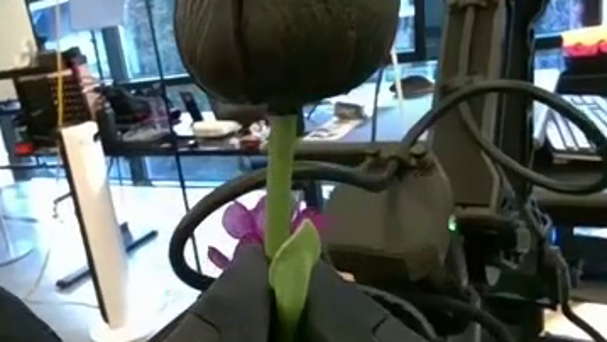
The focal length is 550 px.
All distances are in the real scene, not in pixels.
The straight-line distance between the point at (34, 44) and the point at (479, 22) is 4.0 m.
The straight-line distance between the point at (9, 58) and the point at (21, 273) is 1.7 m.
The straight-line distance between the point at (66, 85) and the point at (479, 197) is 2.2 m.
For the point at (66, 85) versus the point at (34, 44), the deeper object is the point at (34, 44).
